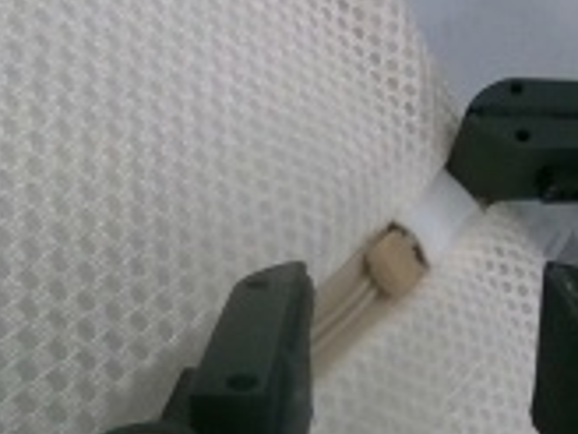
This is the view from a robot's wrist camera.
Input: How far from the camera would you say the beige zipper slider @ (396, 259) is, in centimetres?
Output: 15.7 centimetres.
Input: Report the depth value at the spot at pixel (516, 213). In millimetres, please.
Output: 186 millimetres.
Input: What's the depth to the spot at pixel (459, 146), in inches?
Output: 6.7 inches.
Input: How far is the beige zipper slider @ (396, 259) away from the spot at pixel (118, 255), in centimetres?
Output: 6.8 centimetres.
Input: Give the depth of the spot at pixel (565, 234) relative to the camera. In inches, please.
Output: 8.2 inches.
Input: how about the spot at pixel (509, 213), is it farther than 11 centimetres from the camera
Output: Yes.
